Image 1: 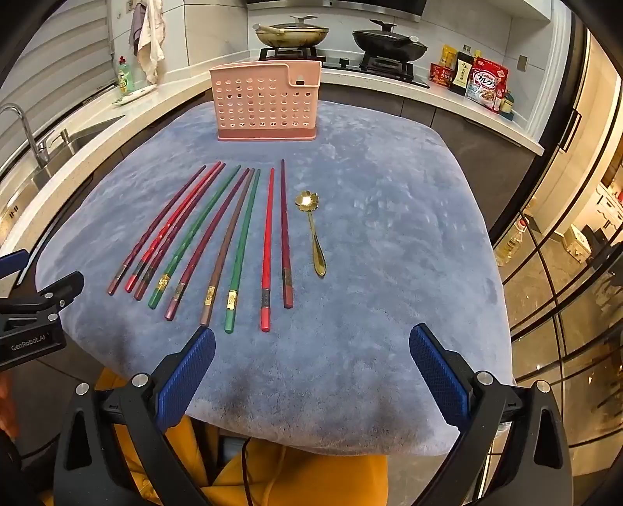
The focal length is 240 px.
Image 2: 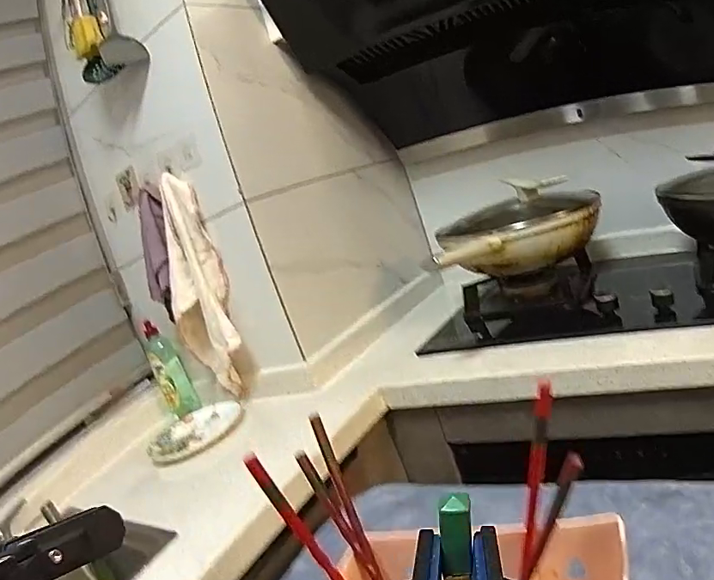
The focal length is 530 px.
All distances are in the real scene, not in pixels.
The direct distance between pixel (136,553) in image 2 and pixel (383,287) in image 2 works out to 761 mm.
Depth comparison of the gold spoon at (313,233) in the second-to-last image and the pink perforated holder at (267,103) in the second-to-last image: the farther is the pink perforated holder.
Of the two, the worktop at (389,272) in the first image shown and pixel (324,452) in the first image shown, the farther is the worktop at (389,272) in the first image shown.
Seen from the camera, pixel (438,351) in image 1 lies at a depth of 84 mm.
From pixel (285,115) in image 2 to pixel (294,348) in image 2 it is 456 mm.
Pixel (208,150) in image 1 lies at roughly 366 mm from the camera.
